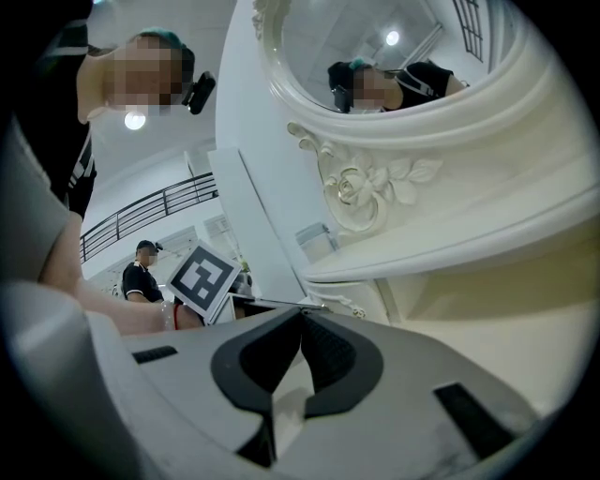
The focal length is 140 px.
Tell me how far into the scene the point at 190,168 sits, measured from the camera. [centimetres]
Approximately 338.7 cm.
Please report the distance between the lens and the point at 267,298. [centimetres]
82.6 cm.
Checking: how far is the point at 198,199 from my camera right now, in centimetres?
The point at 198,199 sits about 309.0 cm away.
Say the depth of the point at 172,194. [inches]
It's 110.2 in away.
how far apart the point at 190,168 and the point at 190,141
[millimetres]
Straight line: 873 mm.
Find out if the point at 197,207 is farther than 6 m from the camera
No
